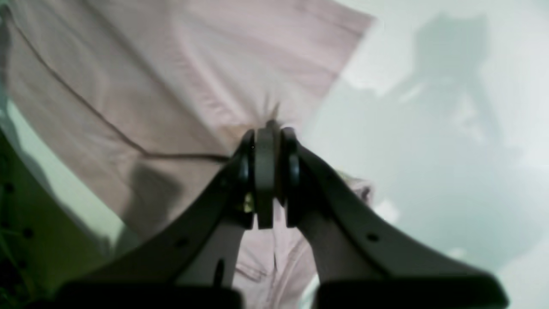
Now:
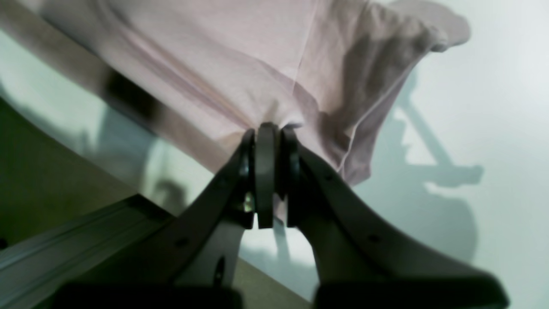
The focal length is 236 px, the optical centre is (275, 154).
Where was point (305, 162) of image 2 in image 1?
on the gripper
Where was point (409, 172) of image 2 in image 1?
out of view
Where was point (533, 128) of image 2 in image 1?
out of view
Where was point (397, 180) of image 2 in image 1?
out of view
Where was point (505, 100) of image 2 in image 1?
out of view
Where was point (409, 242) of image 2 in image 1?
on the gripper
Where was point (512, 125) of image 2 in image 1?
out of view
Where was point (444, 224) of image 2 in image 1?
out of view
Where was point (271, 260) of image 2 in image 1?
out of view
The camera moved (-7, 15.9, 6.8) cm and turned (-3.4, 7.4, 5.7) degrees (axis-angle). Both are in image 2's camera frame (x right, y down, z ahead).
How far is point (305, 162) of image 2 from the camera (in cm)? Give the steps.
Match in image 1: it moves with the camera, so can't triangulate
Estimated depth ≈ 9.4 cm
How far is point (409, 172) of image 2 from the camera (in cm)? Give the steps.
Match in image 1: out of view, so can't triangulate
Estimated depth ≈ 18.6 cm
